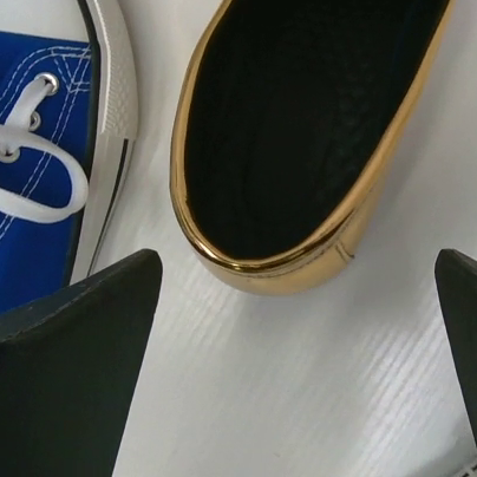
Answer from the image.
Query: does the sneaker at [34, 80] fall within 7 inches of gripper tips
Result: yes
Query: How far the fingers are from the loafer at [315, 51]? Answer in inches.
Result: 4.3 inches
